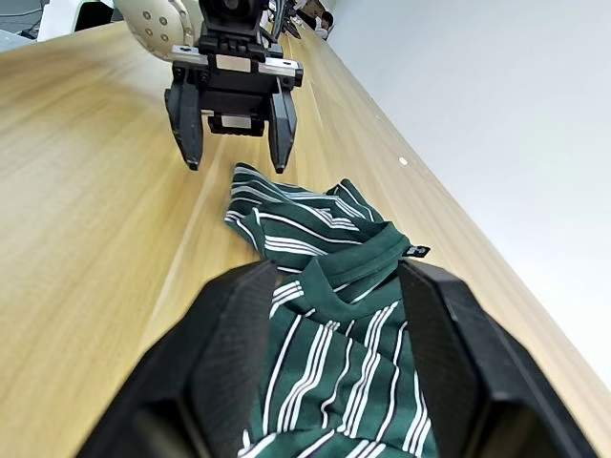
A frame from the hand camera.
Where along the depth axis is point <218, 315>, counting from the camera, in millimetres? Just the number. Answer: 67
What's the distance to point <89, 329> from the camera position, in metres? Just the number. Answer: 0.154
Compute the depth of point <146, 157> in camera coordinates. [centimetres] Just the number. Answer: 26.1
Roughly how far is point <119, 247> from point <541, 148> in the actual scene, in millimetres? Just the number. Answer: 806
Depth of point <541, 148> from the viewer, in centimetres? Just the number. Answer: 63.8
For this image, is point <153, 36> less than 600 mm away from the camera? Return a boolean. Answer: true
